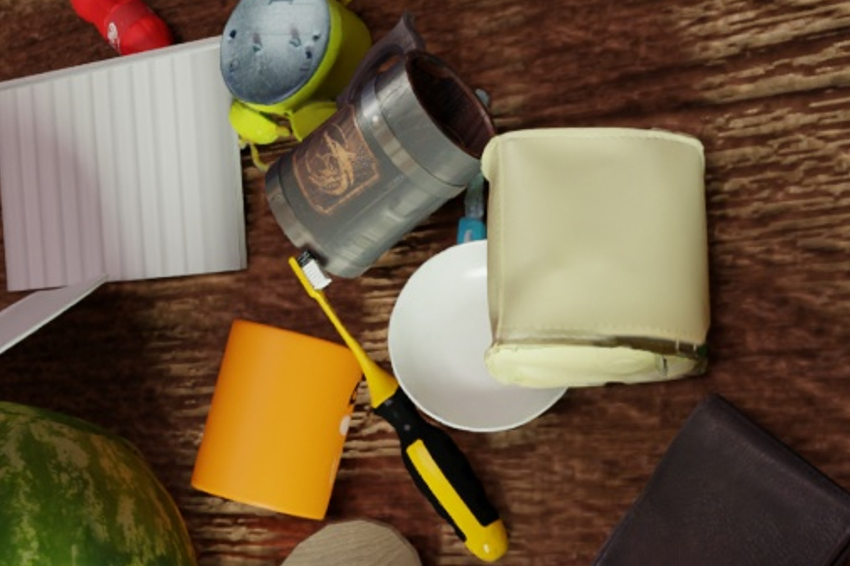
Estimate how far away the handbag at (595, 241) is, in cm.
76.1
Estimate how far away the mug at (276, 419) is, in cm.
88.1
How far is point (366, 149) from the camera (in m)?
0.814
